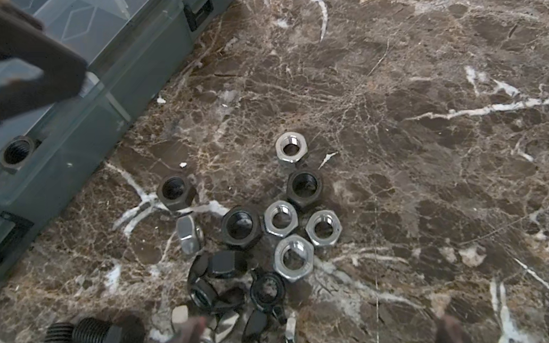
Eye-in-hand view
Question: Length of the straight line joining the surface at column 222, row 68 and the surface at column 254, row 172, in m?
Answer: about 0.091 m

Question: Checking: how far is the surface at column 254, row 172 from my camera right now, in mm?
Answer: about 257 mm

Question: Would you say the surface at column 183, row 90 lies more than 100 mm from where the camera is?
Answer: yes

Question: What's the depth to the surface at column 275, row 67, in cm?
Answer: about 28.8 cm

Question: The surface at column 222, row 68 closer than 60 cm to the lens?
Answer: yes

